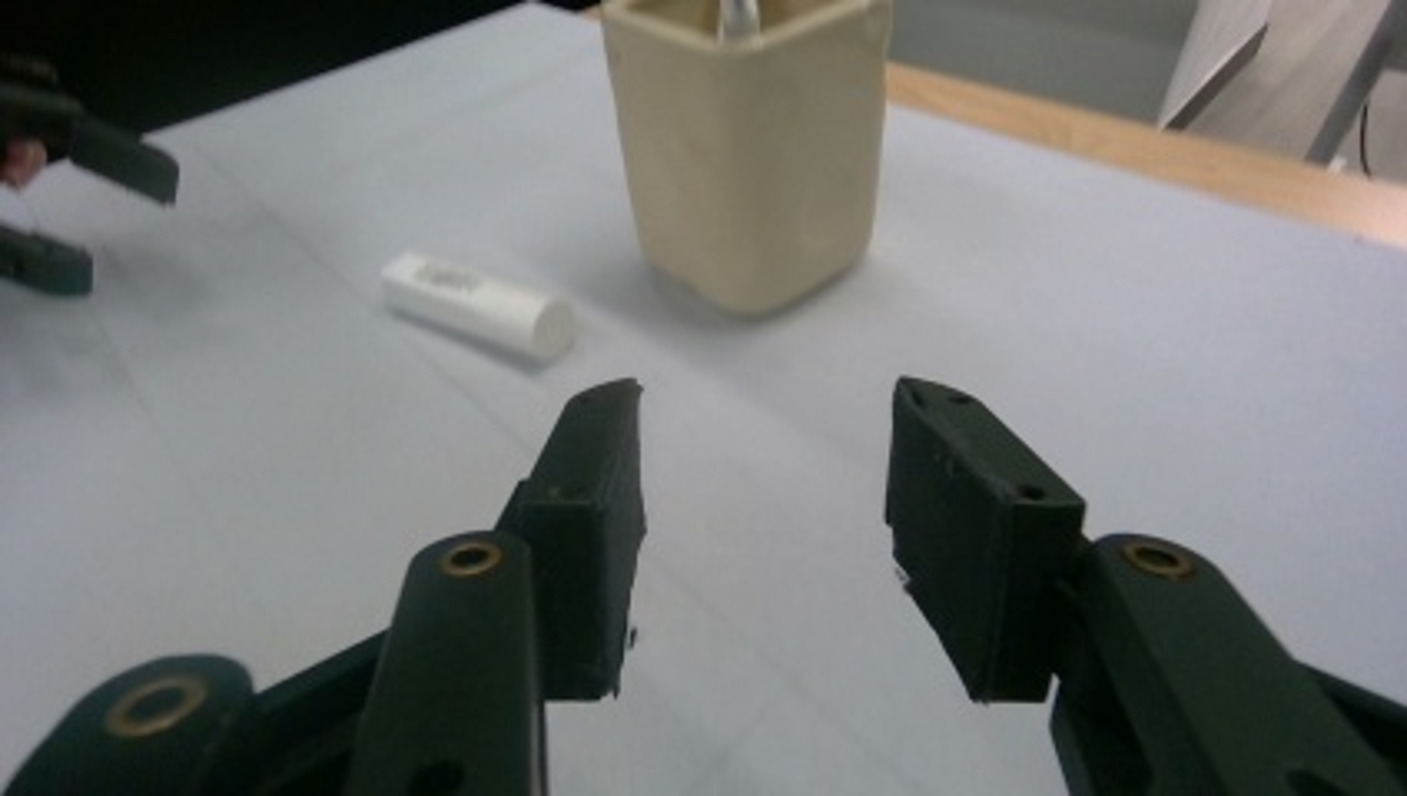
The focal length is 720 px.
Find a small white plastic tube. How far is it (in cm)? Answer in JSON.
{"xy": [479, 303], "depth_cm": 27.7}
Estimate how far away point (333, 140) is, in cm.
44.7
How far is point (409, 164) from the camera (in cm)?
41.7
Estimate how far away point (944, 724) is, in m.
0.17
